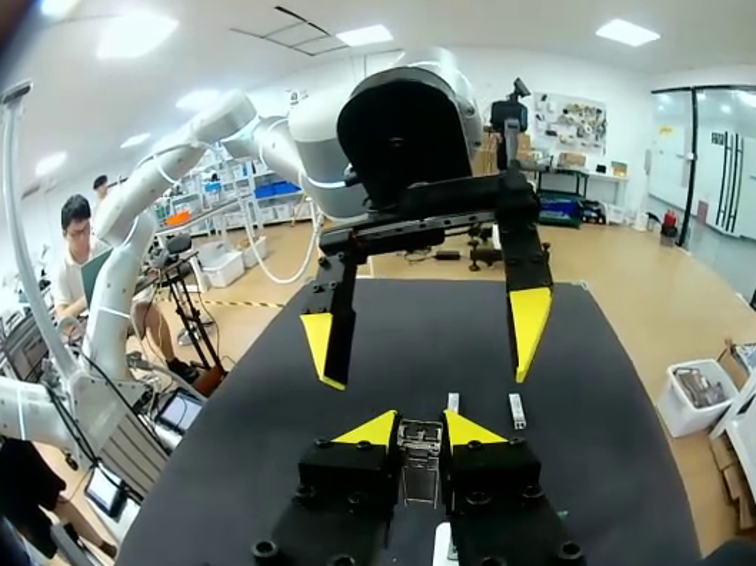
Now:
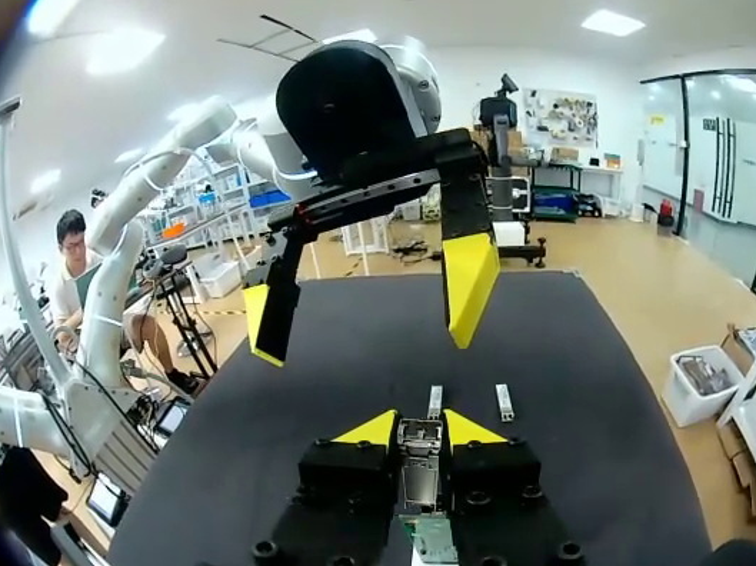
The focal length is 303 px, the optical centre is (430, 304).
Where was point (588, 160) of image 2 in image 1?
[594, 167]
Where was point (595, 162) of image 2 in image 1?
[601, 169]
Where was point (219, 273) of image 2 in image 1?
[222, 263]
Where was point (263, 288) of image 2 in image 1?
[327, 316]
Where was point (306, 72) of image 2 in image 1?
[369, 103]
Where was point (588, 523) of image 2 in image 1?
[590, 525]
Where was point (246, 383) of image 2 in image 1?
[258, 383]
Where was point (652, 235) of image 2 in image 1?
[655, 244]
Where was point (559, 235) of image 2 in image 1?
[563, 240]
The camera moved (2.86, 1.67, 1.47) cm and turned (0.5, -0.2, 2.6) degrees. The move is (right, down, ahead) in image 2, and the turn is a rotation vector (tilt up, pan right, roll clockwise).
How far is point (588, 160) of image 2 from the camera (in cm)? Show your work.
Match in image 1: (594, 167)
Lens distortion: too large to triangulate
Depth ≈ 321.1 cm
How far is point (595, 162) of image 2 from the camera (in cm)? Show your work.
Match in image 1: (601, 169)
Lens distortion: too large to triangulate
Depth ≈ 320.3 cm
